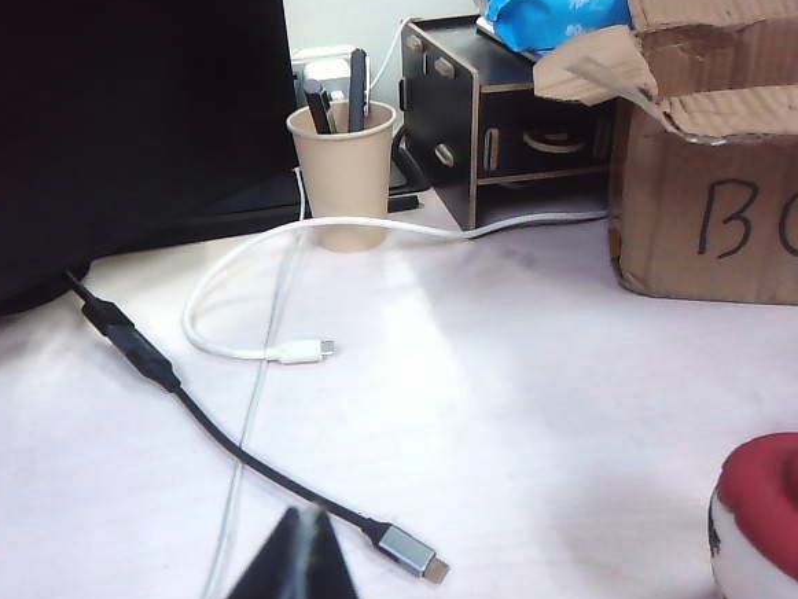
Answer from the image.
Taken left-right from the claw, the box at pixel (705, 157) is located nineteen centimetres to the right.
